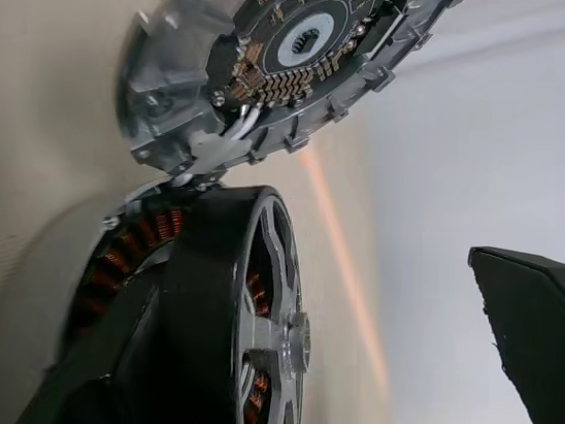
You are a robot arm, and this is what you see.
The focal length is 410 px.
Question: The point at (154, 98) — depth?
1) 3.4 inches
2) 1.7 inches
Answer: 1

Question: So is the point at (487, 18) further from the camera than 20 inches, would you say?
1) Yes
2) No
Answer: 1

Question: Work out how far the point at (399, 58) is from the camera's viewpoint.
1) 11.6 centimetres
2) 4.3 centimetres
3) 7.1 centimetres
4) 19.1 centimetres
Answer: 1

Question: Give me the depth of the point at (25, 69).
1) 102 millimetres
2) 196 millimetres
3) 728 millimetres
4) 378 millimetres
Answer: 1

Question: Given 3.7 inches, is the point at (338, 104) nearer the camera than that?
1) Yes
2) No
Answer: 2

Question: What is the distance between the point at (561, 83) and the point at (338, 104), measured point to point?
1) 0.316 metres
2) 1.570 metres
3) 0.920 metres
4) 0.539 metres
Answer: 3

